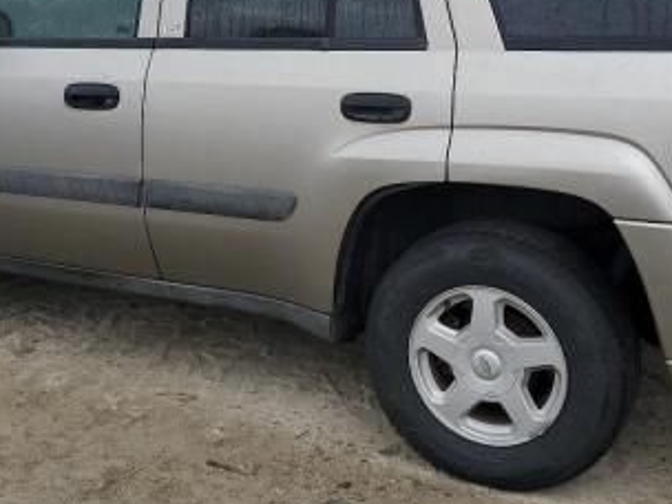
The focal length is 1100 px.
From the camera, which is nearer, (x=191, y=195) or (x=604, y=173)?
(x=604, y=173)

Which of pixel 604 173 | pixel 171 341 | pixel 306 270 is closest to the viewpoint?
pixel 604 173

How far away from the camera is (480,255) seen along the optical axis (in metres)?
2.97

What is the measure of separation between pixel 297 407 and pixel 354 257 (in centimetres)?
66

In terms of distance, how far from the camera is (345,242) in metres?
3.15

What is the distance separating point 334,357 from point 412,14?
1506 millimetres

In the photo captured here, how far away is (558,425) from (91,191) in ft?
5.23

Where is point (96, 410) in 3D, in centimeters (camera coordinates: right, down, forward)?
(-79, 52, 363)

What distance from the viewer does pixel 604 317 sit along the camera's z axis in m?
2.90

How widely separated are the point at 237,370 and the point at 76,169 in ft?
3.12

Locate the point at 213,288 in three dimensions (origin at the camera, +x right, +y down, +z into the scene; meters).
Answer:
(-0.39, 0.11, 3.50)

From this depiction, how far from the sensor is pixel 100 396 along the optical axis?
12.2 feet

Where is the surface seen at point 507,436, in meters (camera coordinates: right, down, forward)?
(0.47, 0.50, 3.10)

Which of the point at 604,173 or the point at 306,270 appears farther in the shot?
the point at 306,270

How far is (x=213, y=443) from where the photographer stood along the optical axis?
11.3ft

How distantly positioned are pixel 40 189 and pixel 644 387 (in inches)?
84.5

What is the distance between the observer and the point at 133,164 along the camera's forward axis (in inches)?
133

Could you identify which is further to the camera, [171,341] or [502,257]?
[171,341]

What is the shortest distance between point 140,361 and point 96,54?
117 centimetres

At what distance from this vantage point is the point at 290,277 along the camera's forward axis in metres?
3.30

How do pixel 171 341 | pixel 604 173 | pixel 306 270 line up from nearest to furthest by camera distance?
pixel 604 173 → pixel 306 270 → pixel 171 341

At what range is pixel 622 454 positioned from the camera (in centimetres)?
340

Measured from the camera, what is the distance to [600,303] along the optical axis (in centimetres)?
291
